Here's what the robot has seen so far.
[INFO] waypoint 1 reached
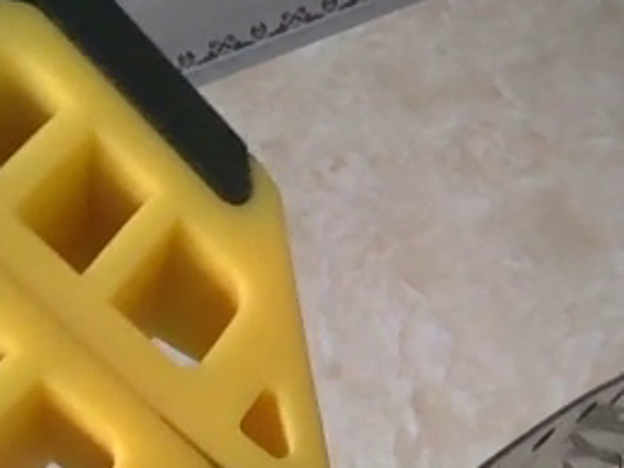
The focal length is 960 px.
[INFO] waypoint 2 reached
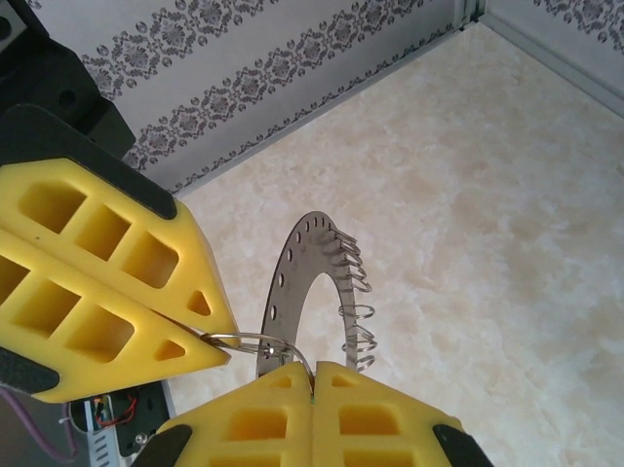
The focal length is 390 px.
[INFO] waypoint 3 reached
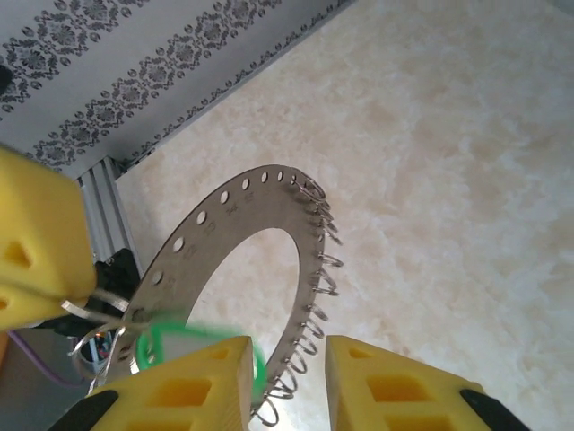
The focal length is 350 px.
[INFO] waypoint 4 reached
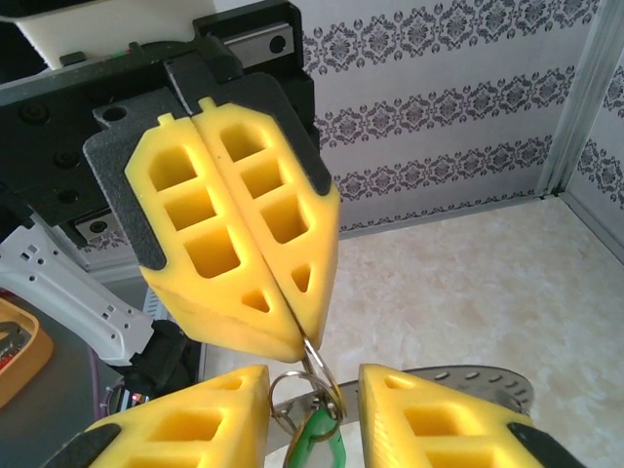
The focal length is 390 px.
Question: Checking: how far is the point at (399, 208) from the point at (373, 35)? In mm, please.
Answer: 359

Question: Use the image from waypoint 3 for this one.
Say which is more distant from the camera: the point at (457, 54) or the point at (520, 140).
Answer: point at (457, 54)

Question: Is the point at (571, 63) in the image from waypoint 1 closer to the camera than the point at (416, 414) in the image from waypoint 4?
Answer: no

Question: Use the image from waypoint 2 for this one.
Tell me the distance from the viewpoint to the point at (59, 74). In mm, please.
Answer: 113

